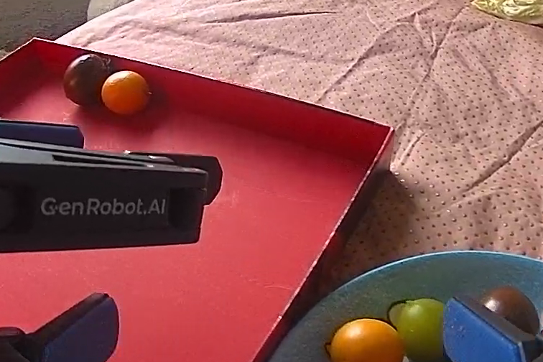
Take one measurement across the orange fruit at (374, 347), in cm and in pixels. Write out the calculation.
Physical size ≈ 3.3 cm
Opposite edges: (329, 361), (402, 339)
Apparent size = √((402 - 329)² + (361 - 339)²) = 76 px
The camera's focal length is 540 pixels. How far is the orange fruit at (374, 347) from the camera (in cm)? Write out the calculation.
Distance from the camera = focal length · physical size / apparent size = 540 · 3.3 / 76 = 23.4 cm
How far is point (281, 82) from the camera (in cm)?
41.2
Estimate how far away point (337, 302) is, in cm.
24.3
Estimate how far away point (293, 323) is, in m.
0.24
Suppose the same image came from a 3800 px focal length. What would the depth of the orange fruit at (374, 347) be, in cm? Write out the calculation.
Distance from the camera = focal length · physical size / apparent size = 3800 · 3.3 / 76 = 165.0 cm
